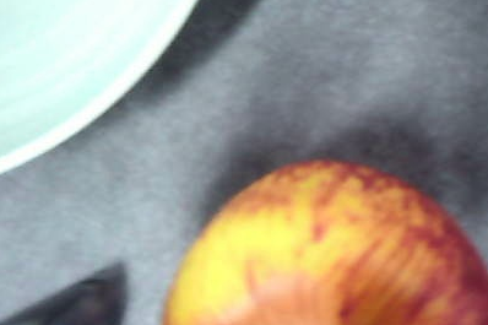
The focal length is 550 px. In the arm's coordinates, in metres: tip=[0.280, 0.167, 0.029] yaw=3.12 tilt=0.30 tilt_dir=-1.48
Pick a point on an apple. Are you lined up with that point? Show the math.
Apple: at (329, 307)
Going straight down, the gripper lands at: (319, 276)
Gap right in the image ≈ 0.003 m
Gap up in the image ≈ 0.007 m, ignoring height (the point only appears below the landing spot because of the viewpoint)
Image right, in the arm's axes = (cos(yaw), sin(yaw)) = (cos(3.12), sin(3.12)) = (-1.000, 0.022)
Image up, in the arm's axes = (-sin(yaw), cos(yaw)) = (-0.022, -1.000)
Move = gap right × image right + gap up × image up = 0.003 × (-1.000, 0.022) + 0.007 × (-0.022, -1.000) = (-0.003, -0.007) m
Goal = tip + move = (0.280, 0.167) + (-0.003, -0.007) = (0.277, 0.160) m
Length of the move = √((-0.003)² + (-0.007)²) = 0.008 m
Lined up (within 0.02 m)? 0.008 < 0.02, so yes
